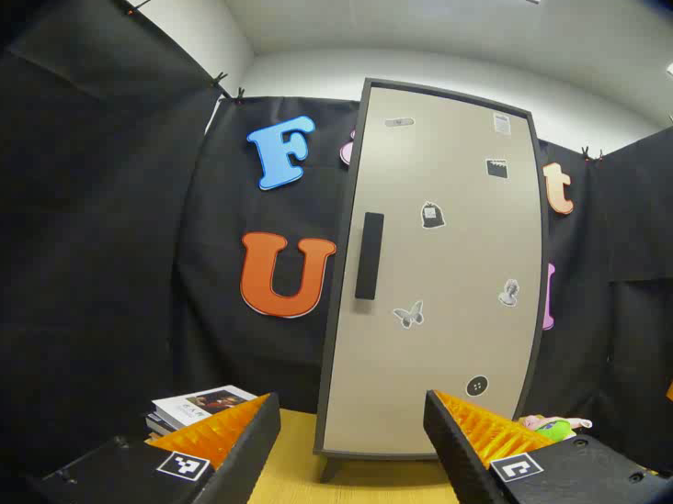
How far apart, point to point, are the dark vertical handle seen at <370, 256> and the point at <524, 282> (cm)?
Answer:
Around 27.5 cm
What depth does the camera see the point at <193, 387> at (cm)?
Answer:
Around 84.4 cm
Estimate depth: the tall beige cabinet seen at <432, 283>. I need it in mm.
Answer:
Around 437 mm
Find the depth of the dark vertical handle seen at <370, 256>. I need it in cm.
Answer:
Around 44.1 cm
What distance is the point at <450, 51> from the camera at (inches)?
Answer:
Around 47.6 in
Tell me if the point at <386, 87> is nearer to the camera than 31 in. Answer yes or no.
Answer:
Yes
